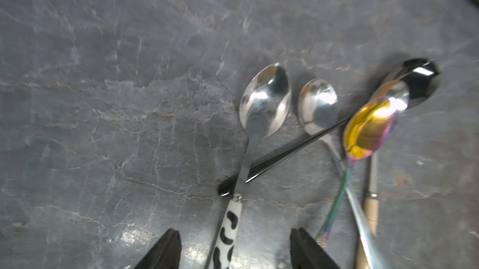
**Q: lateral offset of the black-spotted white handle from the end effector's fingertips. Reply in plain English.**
It's 0.4 cm left.

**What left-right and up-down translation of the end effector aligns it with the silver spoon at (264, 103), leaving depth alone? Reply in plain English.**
Roughly 2.4 cm right and 4.1 cm up.

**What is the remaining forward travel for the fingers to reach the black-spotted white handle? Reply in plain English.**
2.4 cm.

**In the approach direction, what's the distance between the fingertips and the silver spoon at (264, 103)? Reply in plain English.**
Around 7.6 cm to go.

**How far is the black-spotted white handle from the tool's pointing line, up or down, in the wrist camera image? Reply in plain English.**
About 3.5 cm down.

